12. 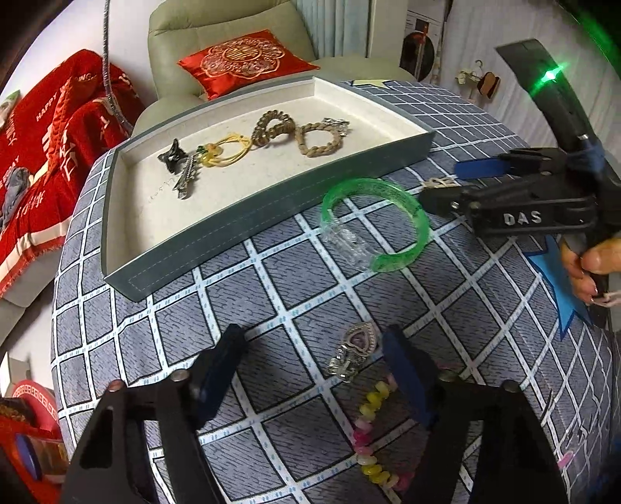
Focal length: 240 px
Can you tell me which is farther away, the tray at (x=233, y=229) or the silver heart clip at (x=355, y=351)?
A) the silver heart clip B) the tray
B)
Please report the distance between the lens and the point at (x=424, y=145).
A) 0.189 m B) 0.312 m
A)
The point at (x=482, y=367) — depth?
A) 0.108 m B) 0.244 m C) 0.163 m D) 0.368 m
A)
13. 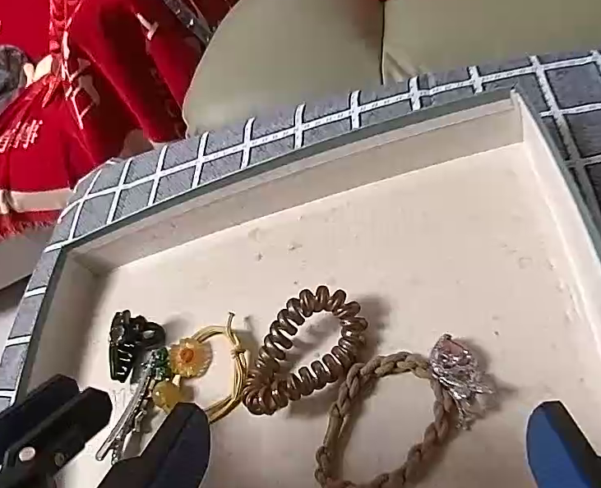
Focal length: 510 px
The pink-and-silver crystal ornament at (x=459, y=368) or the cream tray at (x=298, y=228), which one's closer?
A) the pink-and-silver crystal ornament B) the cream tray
A)
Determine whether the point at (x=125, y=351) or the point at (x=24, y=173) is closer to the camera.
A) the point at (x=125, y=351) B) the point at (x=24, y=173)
A)
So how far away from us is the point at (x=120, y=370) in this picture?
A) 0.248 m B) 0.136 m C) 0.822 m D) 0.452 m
A)
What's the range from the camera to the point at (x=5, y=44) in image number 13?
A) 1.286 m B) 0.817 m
A)
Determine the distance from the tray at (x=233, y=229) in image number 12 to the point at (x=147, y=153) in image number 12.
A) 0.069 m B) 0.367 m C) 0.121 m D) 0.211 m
D)
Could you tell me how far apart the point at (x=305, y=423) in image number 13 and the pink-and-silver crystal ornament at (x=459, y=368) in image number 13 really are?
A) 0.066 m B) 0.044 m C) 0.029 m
A)
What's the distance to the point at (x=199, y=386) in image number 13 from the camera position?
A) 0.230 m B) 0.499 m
A)
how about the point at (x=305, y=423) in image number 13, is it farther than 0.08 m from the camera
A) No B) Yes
B)
